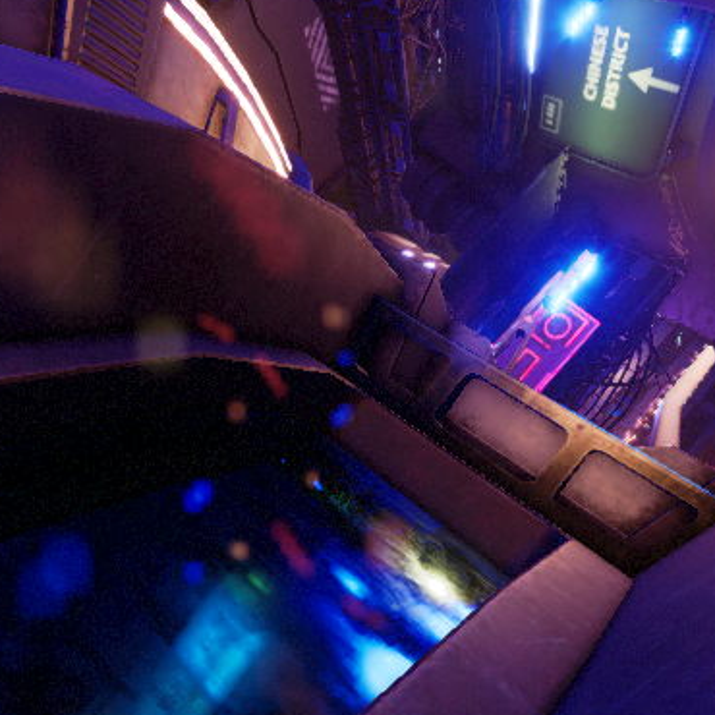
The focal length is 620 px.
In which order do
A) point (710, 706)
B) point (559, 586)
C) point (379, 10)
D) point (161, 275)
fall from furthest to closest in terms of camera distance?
point (379, 10) > point (161, 275) > point (559, 586) > point (710, 706)

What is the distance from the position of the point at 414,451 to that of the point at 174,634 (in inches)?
57.2

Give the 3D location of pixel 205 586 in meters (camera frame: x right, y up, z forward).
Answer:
(-0.33, -0.49, 1.23)

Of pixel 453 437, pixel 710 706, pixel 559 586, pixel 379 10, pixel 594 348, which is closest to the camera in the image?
pixel 710 706

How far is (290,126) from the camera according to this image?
9.96 metres

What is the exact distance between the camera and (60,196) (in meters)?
1.49

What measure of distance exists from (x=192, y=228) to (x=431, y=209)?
112 ft

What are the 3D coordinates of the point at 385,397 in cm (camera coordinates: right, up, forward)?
(10, -19, 268)

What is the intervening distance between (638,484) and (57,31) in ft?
10.9

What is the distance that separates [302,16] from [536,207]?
19.5m

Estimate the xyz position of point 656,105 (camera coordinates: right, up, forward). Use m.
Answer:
(9.99, 8.33, 24.38)

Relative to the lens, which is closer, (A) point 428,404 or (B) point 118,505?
(B) point 118,505

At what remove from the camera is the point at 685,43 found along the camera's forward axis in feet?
73.2

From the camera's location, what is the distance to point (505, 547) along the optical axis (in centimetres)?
219

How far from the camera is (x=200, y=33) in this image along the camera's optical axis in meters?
3.62

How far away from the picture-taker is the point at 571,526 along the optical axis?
2275 mm

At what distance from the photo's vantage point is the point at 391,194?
68.9 metres

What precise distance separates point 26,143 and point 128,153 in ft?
0.90

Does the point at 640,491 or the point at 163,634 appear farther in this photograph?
the point at 640,491

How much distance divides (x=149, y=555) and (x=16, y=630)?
0.31 meters

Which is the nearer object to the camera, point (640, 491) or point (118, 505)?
point (118, 505)

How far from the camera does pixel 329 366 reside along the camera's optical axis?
271cm

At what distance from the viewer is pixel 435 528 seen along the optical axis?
2.13 m
